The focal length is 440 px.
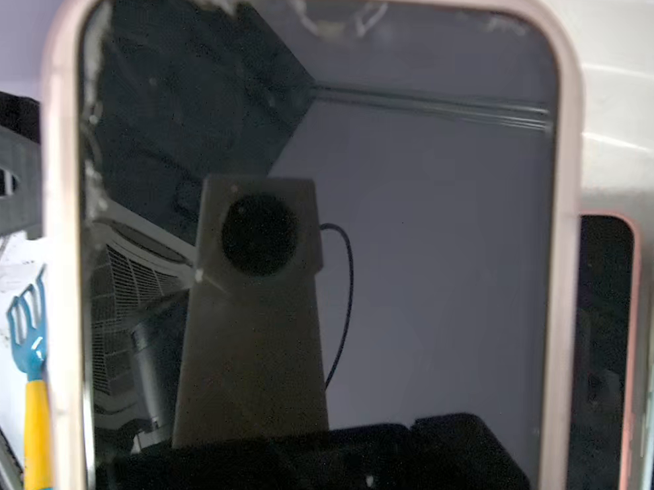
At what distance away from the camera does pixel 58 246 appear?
0.212ft

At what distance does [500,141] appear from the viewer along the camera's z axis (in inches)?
2.89

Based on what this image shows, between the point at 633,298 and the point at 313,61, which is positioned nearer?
the point at 313,61

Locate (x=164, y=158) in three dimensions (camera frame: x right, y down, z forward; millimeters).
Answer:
(-25, -12, 68)

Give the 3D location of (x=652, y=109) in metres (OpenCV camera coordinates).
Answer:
(0.157, -0.060, 0.222)

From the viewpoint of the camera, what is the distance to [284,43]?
0.070m

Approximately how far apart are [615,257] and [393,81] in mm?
190

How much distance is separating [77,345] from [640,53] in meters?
0.241

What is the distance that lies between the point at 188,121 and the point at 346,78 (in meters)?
0.025

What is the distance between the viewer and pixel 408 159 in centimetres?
7.3

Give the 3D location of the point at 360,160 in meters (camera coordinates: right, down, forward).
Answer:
(0.005, -0.012, 0.072)

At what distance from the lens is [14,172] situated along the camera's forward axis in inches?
5.35

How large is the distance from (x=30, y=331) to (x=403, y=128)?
507mm

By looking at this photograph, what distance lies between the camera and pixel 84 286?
6.5 cm

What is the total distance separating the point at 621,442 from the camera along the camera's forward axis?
0.619 feet

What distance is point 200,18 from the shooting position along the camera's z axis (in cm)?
6.8

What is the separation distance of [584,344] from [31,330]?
0.492 m

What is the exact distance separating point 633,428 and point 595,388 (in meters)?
0.020

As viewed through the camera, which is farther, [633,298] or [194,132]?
[633,298]

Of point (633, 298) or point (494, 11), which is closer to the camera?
point (494, 11)

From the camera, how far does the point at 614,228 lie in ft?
0.708
